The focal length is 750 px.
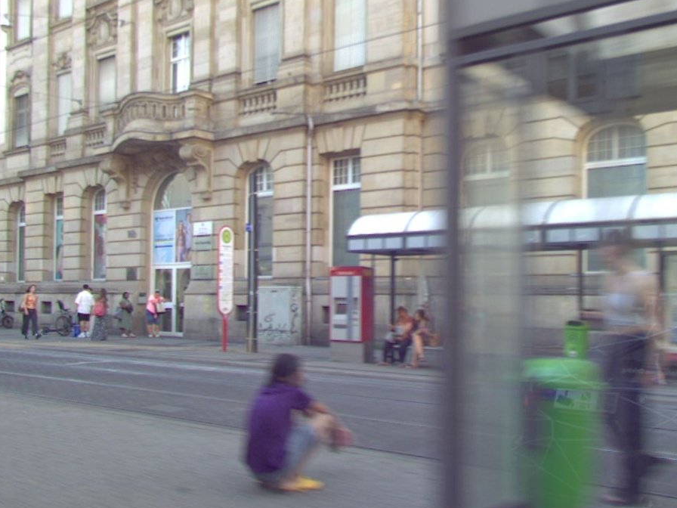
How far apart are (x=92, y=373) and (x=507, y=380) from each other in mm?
7816

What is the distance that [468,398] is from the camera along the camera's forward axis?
36.1 ft

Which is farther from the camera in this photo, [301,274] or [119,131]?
[119,131]

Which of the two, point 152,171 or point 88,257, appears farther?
point 88,257

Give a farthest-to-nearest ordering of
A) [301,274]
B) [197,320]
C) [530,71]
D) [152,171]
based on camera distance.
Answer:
[152,171]
[197,320]
[301,274]
[530,71]

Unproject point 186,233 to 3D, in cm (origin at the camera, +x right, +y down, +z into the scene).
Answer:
(-517, -66, 2575)

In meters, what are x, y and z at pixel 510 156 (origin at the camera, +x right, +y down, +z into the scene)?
(4.28, -2.34, 18.74)

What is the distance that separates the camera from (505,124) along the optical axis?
18914 mm

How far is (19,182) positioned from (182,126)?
41.3ft

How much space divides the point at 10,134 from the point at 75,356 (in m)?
19.3

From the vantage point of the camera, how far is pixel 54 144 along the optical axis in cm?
3126

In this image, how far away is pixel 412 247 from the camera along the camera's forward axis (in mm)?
13773

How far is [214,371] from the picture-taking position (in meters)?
15.2

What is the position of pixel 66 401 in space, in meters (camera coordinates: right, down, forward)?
(-3.73, 1.98, 10.41)

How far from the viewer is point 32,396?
10913mm

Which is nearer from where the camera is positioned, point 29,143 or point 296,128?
point 296,128

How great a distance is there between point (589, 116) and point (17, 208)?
26.5 meters

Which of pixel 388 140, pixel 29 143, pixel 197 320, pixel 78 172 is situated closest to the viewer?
pixel 388 140

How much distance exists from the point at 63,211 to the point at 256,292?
45.5ft

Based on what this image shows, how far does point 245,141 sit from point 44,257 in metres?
12.6

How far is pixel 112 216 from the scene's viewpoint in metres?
27.7

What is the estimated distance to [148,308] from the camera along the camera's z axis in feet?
83.3

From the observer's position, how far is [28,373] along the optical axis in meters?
14.4
